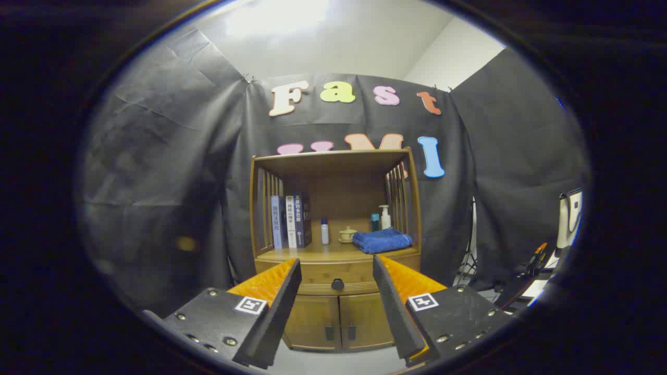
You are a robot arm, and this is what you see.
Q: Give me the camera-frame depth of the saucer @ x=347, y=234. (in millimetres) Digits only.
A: 738
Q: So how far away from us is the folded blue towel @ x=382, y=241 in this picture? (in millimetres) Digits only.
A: 536
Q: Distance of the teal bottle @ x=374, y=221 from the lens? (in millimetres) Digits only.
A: 787
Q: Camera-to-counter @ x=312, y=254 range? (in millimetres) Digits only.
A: 569
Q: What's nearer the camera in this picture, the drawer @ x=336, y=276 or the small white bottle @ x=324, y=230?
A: drawer
